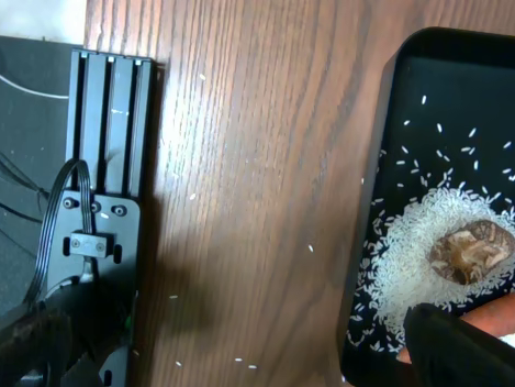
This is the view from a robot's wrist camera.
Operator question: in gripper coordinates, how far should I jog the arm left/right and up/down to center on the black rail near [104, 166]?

Shift 10.1 cm to the left and 2.4 cm down.

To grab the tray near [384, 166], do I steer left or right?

From what I can see, right.

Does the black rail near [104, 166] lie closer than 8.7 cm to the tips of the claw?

No

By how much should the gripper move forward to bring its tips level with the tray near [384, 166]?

19.5 cm.

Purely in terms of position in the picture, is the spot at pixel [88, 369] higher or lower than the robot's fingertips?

In the picture, the spot at pixel [88, 369] appears lower than the robot's fingertips.

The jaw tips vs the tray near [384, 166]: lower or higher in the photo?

The jaw tips are lower in the photo.

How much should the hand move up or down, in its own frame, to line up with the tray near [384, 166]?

The TCP, moving up or down in the gripper frame to center on the tray near [384, 166], needs to go 3.0 cm down.

